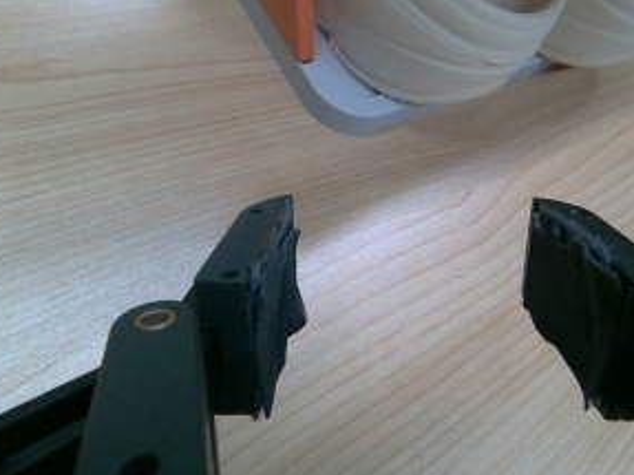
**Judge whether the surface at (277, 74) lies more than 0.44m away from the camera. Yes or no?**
no

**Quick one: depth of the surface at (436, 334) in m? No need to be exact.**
The depth is 0.17m.

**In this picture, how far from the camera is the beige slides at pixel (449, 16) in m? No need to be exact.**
About 0.15m.

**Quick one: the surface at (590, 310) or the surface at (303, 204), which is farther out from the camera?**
The surface at (303, 204) is further away.

